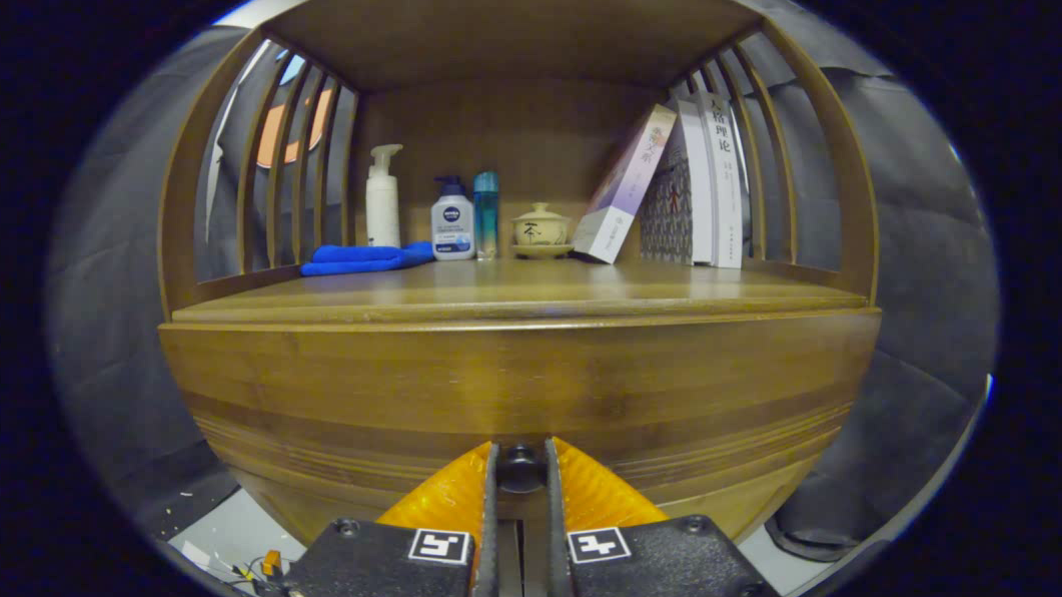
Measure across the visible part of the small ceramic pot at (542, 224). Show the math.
Physical size ≈ 7.2 cm
Edges: (512, 224), (568, 224)
Apparent size = 568 − 512 = 56 px
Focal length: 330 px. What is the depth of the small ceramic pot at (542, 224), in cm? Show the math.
Depth = focal length × physical size / apparent size = 330 × 7.2 / 56 = 42.4 cm
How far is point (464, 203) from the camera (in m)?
0.428
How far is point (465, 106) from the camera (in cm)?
41.5
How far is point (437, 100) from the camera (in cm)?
40.9
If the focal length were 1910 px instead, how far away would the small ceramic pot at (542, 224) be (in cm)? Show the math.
Depth = focal length × physical size / apparent size = 1910 × 7.2 / 56 = 245.6 cm
